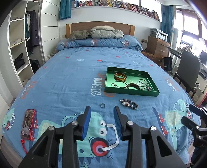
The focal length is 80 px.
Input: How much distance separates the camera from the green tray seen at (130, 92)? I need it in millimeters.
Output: 362 millimeters.
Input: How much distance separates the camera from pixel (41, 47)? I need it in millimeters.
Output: 942 millimeters.
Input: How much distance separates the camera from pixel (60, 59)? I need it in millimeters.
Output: 748 millimeters.
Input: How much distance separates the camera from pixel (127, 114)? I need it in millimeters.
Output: 292 millimeters.
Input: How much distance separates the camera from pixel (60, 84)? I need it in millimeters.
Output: 417 millimeters.
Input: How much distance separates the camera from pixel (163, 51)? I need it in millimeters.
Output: 1368 millimeters.
